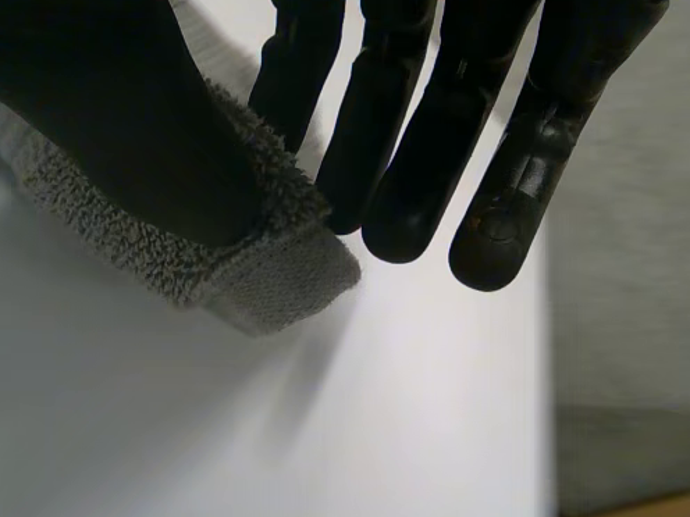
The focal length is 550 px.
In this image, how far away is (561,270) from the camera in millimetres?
720

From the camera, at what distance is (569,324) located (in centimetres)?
75.9

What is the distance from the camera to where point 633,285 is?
69.8cm

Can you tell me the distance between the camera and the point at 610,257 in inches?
27.12

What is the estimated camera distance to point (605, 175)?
0.64 meters

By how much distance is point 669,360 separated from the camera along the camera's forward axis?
739 millimetres

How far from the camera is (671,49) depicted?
21.93 inches

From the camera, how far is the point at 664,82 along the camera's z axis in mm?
574

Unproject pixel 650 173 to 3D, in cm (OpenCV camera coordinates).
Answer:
(33.7, -9.4, 62.3)

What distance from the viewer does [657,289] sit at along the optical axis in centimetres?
69.3

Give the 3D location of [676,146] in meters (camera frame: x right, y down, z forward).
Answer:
(0.353, -0.119, 0.602)
